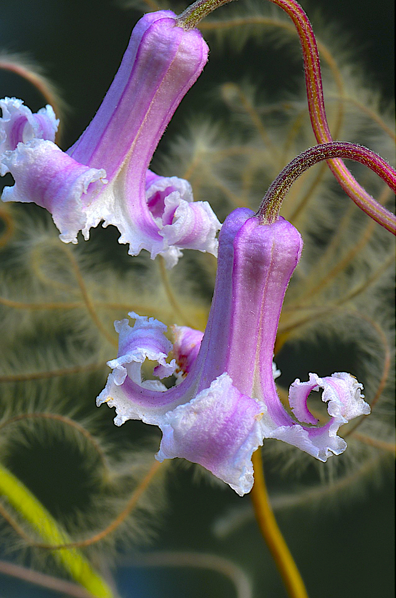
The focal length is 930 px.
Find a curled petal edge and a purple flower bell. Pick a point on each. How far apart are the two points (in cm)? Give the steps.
Curled petal edge: pixel (337, 410), depth ≈ 12.2 cm
Purple flower bell: pixel (230, 366), depth ≈ 13.0 cm
Difference across the image ≈ 1.5 cm
Depth difference = 13.0 - 12.2 = 0.8 cm
Distance = √(difference across the image² + depth difference²) = √(1.5² + 0.8²) = 1.7 cm
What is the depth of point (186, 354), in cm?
14.1
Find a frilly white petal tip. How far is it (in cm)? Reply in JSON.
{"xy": [215, 433], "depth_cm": 11.7}
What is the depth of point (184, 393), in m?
0.135
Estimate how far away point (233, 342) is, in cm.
13.0
